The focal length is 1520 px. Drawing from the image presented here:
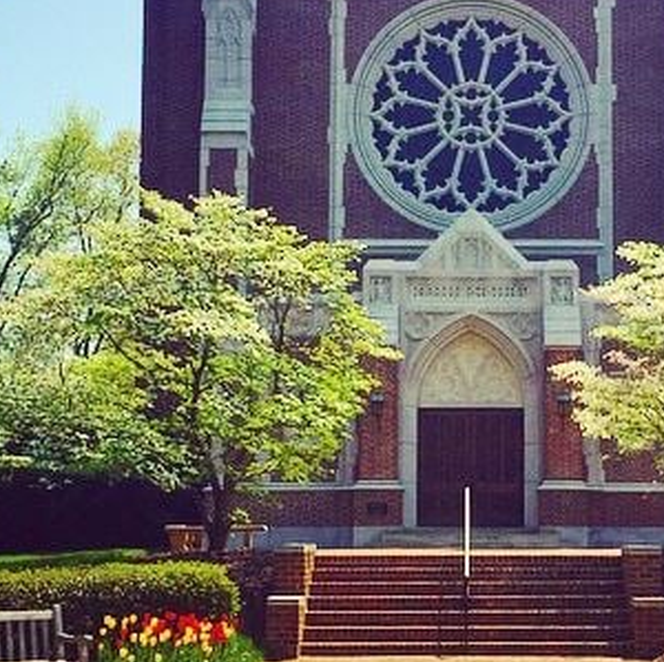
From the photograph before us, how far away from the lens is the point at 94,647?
50.0 feet

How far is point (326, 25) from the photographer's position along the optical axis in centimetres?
3108

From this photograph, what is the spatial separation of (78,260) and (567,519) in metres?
9.59

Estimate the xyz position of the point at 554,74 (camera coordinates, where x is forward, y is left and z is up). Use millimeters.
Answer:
(30884, -4556, 5274)

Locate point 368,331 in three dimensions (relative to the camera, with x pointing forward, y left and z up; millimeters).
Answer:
(22290, -538, 2)

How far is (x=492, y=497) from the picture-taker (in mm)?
27338

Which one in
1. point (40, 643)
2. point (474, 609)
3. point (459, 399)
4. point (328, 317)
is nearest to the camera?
point (40, 643)

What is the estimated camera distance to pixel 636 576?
1820 cm

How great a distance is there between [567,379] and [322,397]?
5.44 meters

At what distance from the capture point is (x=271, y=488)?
26620 millimetres

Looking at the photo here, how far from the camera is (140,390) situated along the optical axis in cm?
2119

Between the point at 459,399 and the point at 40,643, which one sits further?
the point at 459,399

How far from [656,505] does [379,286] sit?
6208 mm

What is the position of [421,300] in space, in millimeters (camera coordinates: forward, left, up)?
(27074, -1597, 553)

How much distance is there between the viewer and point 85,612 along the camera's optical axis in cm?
1522

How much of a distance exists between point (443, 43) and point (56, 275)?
1268 centimetres

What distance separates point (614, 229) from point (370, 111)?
18.1ft

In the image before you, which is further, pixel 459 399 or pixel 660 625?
pixel 459 399

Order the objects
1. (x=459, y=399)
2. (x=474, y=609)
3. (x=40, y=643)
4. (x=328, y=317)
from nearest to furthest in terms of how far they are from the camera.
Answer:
1. (x=40, y=643)
2. (x=474, y=609)
3. (x=328, y=317)
4. (x=459, y=399)

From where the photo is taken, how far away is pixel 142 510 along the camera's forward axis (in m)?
28.3

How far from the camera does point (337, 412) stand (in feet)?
72.3

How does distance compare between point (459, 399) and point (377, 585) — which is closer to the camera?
point (377, 585)

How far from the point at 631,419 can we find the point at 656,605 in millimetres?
4031
